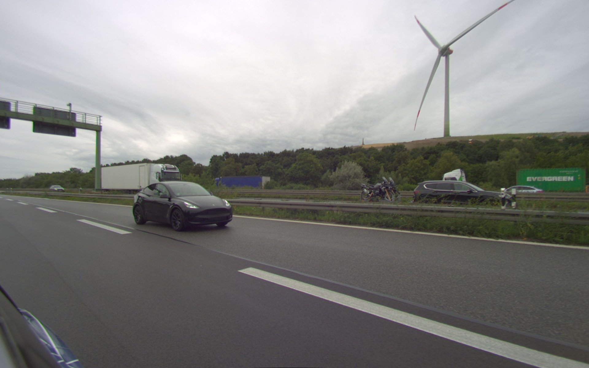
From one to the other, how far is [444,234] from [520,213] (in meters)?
1.95

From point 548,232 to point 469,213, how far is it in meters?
1.77

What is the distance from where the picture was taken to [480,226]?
859 centimetres

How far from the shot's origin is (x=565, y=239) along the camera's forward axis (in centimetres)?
738

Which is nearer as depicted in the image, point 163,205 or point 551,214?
point 551,214

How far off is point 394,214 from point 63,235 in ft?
34.1

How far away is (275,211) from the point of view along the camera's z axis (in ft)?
47.8

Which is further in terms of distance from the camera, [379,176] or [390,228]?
[379,176]

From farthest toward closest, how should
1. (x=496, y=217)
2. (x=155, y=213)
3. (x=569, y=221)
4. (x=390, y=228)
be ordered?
(x=155, y=213), (x=390, y=228), (x=496, y=217), (x=569, y=221)

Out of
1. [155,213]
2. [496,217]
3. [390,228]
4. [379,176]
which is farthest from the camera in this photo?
[379,176]

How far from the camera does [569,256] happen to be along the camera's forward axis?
237 inches

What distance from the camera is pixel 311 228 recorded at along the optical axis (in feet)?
33.9

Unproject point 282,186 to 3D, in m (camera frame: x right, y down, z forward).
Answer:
(-0.97, 0.43, 39.55)

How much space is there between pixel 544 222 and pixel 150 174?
1389 inches

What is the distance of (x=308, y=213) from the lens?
42.4 ft

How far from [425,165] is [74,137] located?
71792 mm

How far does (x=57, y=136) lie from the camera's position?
2868 centimetres

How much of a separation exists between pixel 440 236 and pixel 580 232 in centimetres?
315

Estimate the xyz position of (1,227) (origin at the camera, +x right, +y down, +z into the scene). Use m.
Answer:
(-10.70, 1.59, 11.35)

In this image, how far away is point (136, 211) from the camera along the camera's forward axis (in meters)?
11.7

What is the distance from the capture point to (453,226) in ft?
29.4

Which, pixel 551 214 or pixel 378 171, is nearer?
pixel 551 214

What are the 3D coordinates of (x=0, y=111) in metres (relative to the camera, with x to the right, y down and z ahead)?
(-23.76, -5.72, 25.09)
